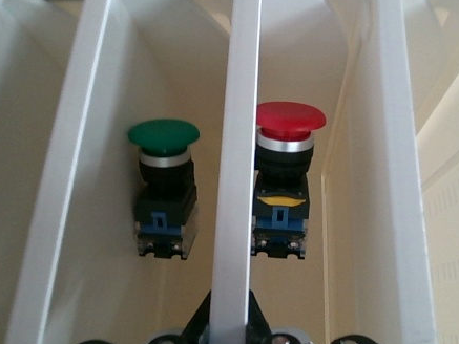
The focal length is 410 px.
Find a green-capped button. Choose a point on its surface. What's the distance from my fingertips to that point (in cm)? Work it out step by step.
Where the fingertips would meet: pixel (231, 312), depth ~ 16.4 cm
Green-capped button: pixel (162, 137), depth ~ 21.7 cm
Ahead = object depth - fingertip depth = 21.7 - 16.4 = 5.3 cm
Right of the fingertips ~ -4.0 cm
Down from the fingertips ~ -7.3 cm
Straight-line distance = sqrt(ahead**2 + right**2 + down**2) = sqrt(5.3**2 + (-4.0)**2 + (-7.3)**2) = 9.9 cm
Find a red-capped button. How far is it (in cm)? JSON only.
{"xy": [288, 122], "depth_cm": 20.3}
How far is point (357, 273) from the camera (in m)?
0.206
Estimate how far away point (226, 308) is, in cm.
13.6
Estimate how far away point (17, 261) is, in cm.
20.7
